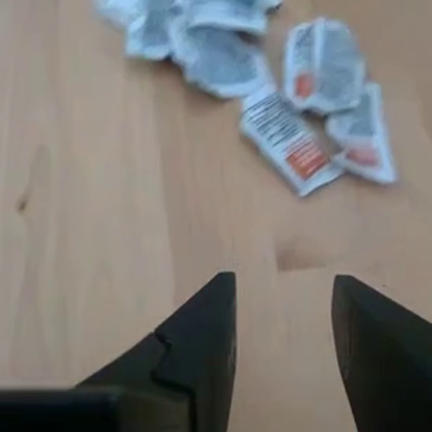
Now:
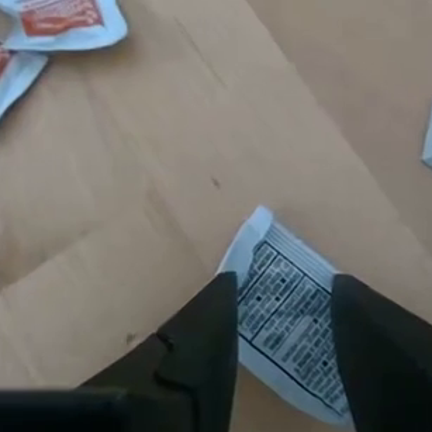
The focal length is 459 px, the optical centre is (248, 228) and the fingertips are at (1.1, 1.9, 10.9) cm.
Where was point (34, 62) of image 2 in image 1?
[336, 170]
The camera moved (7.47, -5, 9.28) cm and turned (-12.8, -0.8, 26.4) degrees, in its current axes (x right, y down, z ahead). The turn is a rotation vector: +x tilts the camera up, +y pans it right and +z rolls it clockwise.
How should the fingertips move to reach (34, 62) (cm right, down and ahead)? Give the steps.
In image 1: (336, 170)
Lens distortion: small
With the camera's turn undone = (336, 170) rotated by (12.8, 0.8, -26.4) degrees = (287, 26)
Disparity in x = 287 − 34 = 253 px
Pixels from centre = 287 − 248 = 39 px
Depth = (focal length × move right − pixels from centre × move ahead) / disparity = (459 × 7.47 − 39 × 9.28) / 253 = (3428.73 − 361.92) / 253 = 3066.81 / 253 = 12.1 cm
Right of the camera = (x − centre x) × depth / focal length = (34 − 248) × 12.1 / 459 = -5.6 cm
Down from the camera = (y − centre y) × depth / focal length = (62 − 228) × 12.1 / 459 = -4.4 cm
Offset = (right, down, depth) − fingertips = (-5.6, -4.4, 12.1) − (1.1, 1.9, 10.9) = (-6.7, -6.3, 1.2) cm
Between the fingers? no
